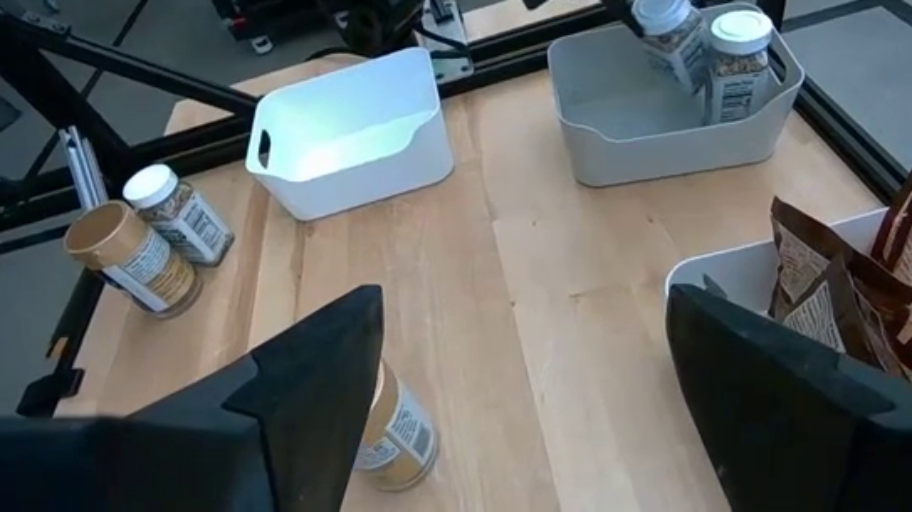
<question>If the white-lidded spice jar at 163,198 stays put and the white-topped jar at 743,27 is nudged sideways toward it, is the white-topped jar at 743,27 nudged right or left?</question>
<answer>Left</answer>
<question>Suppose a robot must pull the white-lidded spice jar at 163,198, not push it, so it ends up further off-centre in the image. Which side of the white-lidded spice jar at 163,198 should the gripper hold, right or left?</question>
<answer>Left</answer>
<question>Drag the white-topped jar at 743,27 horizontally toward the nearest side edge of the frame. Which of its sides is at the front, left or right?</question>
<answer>Right</answer>
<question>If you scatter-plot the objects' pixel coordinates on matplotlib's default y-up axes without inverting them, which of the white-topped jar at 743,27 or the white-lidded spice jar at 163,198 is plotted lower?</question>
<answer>The white-topped jar</answer>
